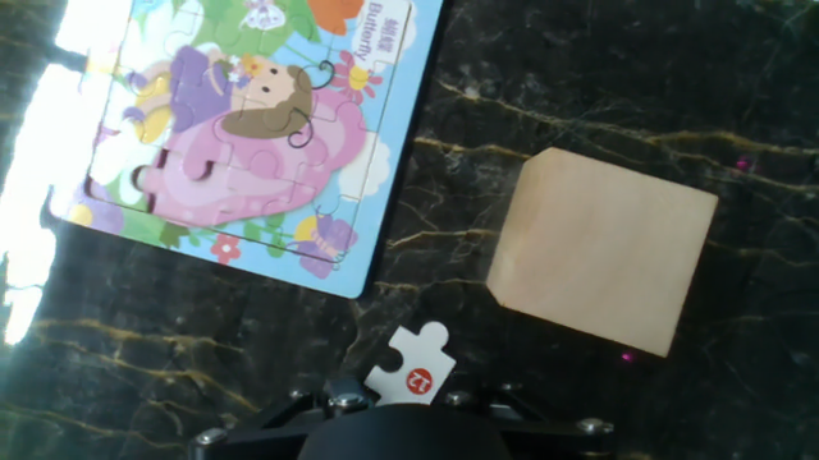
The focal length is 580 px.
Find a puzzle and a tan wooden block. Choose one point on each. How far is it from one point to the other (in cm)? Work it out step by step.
Puzzle: pixel (243, 128), depth ≈ 26.0 cm
Tan wooden block: pixel (604, 249), depth ≈ 19.9 cm
Difference across the image ≈ 15.1 cm
Depth difference = 26.0 − 19.9 = 6.1 cm
Distance = √(difference across the image² + depth difference²) = √(15.1² + 6.1²) = 16.3 cm
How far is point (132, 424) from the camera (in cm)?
26.7
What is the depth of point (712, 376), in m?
0.258
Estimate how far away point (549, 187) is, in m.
0.200
